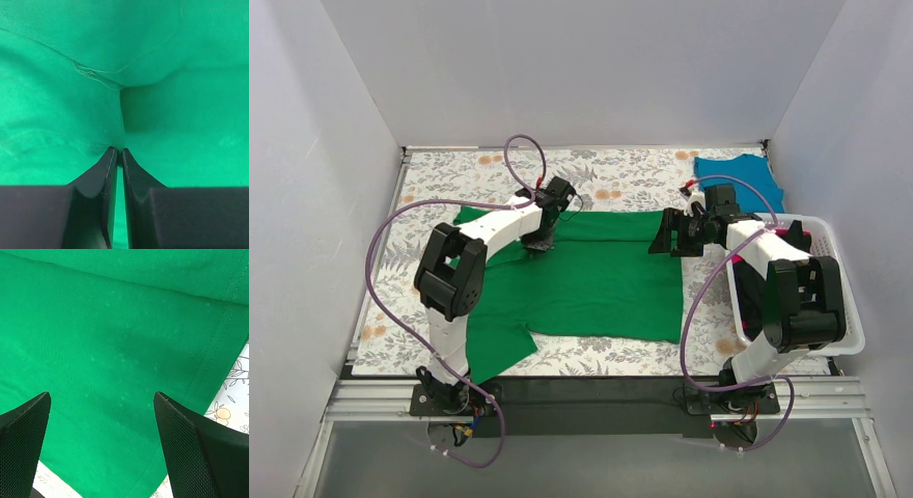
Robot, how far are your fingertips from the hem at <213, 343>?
9 cm.
